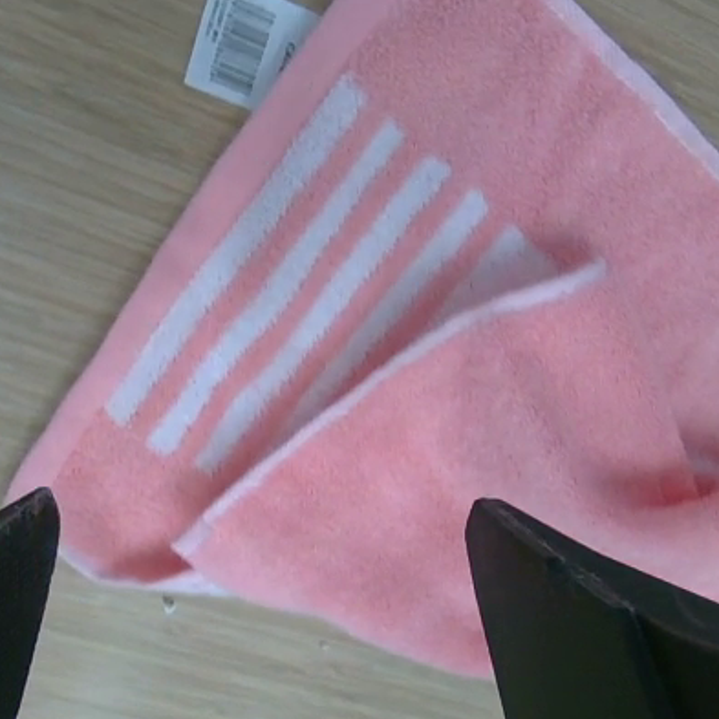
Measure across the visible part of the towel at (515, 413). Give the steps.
Physical size ≈ 20.3 cm
Edges: (364, 638), (702, 137)
Apparent size = sqrt((702 - 364)^2 + (638 - 137)^2) = 604 px
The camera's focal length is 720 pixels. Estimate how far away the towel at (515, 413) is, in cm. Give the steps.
Depth = focal length * physical size / apparent size = 720 * 20.3 / 604 = 24.2 cm
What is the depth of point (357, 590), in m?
0.27
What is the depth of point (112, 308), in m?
0.23
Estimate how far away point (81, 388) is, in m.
0.24
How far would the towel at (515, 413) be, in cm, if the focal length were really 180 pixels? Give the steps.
Depth = focal length * physical size / apparent size = 180 * 20.3 / 604 = 6.0 cm
